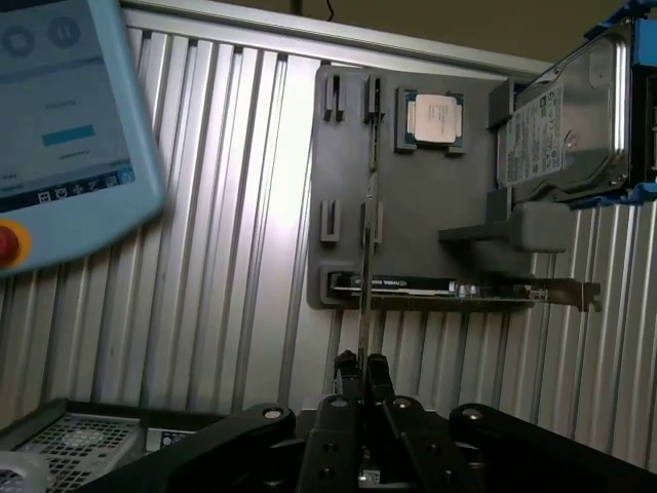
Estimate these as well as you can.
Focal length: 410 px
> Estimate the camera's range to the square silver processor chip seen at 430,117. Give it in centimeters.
It's about 35.5 cm away.
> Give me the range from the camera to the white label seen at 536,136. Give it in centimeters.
About 30.9 cm.
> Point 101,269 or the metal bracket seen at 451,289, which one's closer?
I'd say the metal bracket seen at 451,289.
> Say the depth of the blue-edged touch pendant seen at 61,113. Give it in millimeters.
It's about 307 mm away.
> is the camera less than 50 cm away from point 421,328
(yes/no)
Yes.
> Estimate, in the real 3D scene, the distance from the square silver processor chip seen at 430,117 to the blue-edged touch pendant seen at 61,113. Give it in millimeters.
Roughly 300 mm.
